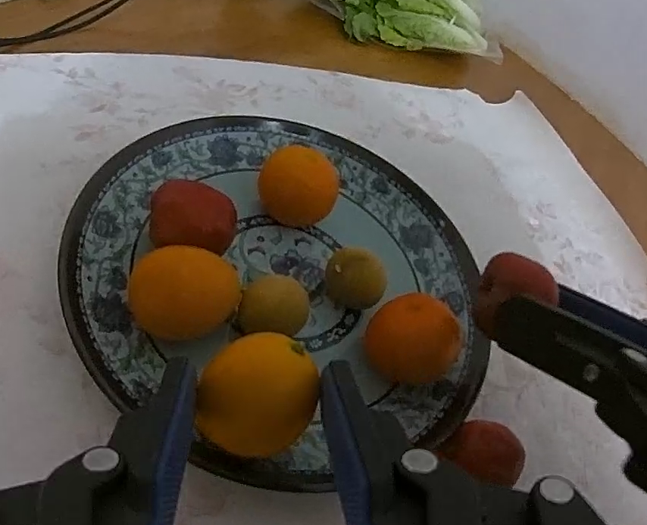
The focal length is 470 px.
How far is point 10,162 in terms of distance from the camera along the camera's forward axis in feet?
0.597

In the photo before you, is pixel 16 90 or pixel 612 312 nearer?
pixel 612 312

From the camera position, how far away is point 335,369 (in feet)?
0.376

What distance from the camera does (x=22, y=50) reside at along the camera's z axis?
0.247 m

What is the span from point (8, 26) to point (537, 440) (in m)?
0.436

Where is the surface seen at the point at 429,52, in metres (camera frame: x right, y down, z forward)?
(0.115, -0.215, 0.439)

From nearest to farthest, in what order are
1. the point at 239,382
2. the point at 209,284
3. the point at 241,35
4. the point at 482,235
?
the point at 239,382 < the point at 209,284 < the point at 482,235 < the point at 241,35

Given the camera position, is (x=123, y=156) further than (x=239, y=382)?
Yes

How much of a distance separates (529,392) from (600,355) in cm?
10.0

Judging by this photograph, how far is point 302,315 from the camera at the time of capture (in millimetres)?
164

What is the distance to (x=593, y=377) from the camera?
10.9 centimetres

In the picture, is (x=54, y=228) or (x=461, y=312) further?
(x=461, y=312)

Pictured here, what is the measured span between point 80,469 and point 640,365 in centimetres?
13.0

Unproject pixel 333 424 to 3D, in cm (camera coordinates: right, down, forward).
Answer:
(0.3, 3.8, 10.4)

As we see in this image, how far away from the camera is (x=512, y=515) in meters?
0.072

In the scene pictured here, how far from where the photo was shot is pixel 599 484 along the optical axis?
7.14 inches

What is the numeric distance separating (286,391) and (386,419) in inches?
1.18

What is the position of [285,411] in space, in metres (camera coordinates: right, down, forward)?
(-0.009, 0.038, 0.115)

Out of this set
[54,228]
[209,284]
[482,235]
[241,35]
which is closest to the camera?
[209,284]

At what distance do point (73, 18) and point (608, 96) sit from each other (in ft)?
2.049

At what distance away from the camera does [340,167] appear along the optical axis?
23.5 cm

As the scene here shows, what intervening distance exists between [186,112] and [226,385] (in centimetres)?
18.2

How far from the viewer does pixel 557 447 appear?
0.614 ft
